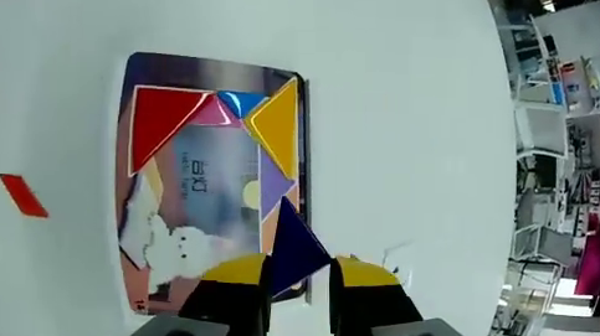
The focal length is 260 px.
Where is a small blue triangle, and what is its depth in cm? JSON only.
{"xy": [300, 254], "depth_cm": 11.9}
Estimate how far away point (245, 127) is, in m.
0.198
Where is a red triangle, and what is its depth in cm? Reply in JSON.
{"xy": [162, 109], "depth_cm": 16.8}
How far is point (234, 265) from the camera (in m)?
0.089
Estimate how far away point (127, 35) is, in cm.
17.3
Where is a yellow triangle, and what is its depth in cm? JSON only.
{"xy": [272, 120], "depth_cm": 20.9}
